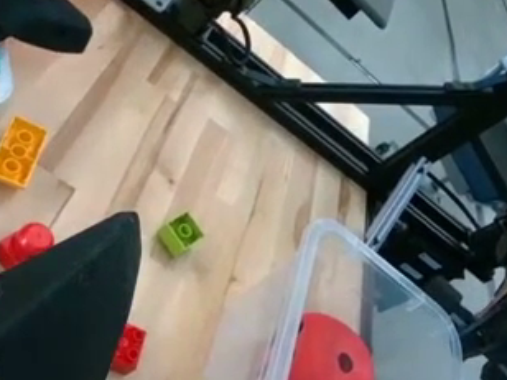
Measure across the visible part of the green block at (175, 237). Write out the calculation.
True size ≈ 3.8 cm
Edge pixels: (163, 246), (196, 224)
Size in pixels = sqrt((196 - 163)^2 + (246 - 224)^2) = 40 px
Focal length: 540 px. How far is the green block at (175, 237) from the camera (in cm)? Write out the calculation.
Depth = focal length * true size / size in pixels = 540 * 3.8 / 40 = 51.3 cm
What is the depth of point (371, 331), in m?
0.515
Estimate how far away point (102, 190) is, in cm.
49.9
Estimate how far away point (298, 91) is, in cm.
71.3
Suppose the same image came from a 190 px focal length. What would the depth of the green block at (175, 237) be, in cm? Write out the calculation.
Depth = focal length * true size / size in pixels = 190 * 3.8 / 40 = 18.1 cm
